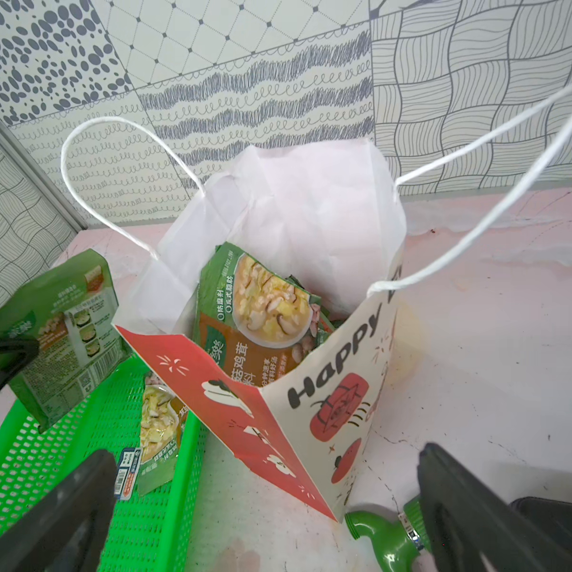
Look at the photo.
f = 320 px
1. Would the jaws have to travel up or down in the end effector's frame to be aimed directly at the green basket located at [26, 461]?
down
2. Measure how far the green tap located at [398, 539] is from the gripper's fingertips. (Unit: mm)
265
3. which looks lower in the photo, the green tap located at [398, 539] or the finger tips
the green tap located at [398, 539]
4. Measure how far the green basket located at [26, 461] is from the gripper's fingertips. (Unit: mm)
443
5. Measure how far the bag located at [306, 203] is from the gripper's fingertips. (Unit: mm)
247
